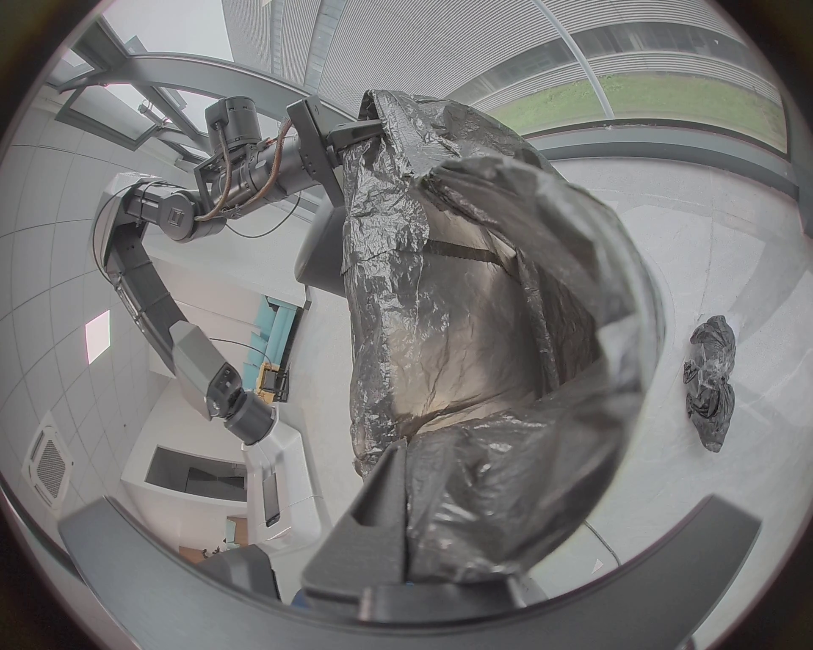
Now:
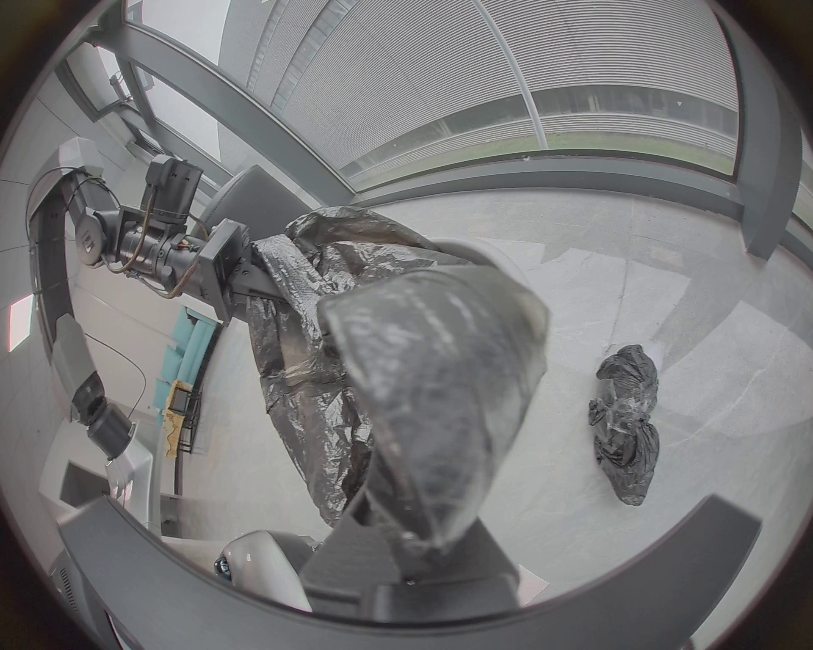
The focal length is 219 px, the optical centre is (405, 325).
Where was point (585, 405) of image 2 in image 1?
[680, 366]
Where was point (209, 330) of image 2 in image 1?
[290, 314]
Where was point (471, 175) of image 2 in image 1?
[556, 144]
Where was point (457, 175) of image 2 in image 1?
[540, 144]
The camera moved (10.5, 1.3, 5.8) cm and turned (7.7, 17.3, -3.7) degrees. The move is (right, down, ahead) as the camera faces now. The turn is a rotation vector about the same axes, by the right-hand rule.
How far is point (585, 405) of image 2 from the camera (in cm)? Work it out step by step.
Same point in image 1: (680, 366)
Lens distortion: too large to triangulate
Depth ≈ 24.1 cm
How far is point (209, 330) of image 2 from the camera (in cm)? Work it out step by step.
Same point in image 1: (290, 314)
Lens distortion: too large to triangulate
Depth ≈ 306.9 cm
